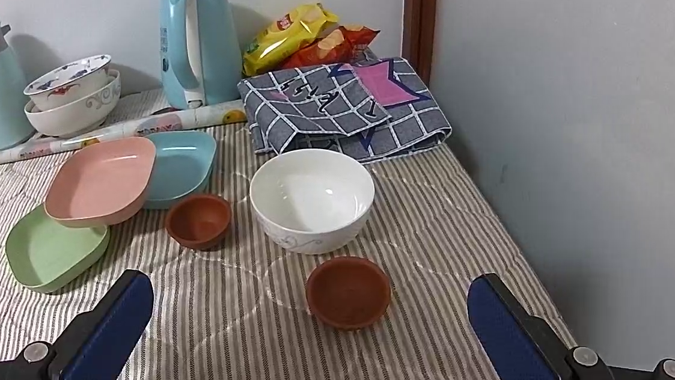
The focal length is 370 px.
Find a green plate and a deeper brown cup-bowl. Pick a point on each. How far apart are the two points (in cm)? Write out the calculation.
Green plate: pixel (56, 250), depth ~ 36.3 cm
Deeper brown cup-bowl: pixel (199, 220), depth ~ 39.7 cm
Gap in the image plane ~ 18.8 cm
Depth gap = 39.7 - 36.3 = 3.4 cm
Total distance = sqrt(gap in the image plane**2 + depth gap**2) = sqrt(18.8**2 + 3.4**2) = 19.1 cm
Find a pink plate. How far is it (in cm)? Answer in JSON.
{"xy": [101, 181], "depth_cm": 41.4}
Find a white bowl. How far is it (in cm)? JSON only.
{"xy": [311, 199], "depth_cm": 40.2}
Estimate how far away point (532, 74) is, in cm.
44.1
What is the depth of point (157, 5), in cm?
61.1
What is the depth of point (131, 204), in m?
0.35
